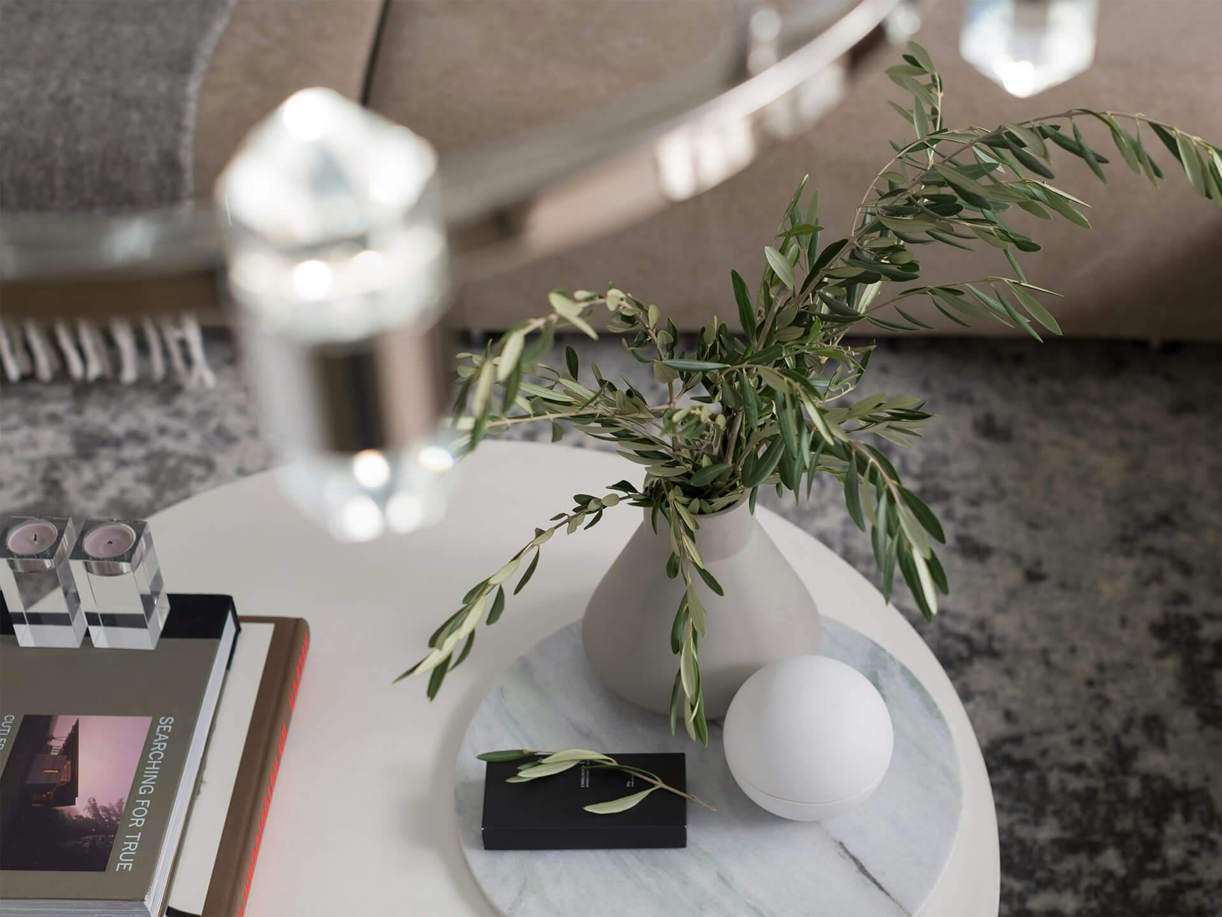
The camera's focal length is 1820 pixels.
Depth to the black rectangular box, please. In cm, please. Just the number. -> 110.3
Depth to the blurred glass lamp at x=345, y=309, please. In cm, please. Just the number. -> 56.3
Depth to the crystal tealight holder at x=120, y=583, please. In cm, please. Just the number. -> 116.1
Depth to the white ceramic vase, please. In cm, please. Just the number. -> 110.7
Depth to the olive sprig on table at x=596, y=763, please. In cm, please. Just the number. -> 111.8
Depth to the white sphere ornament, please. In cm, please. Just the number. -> 103.9
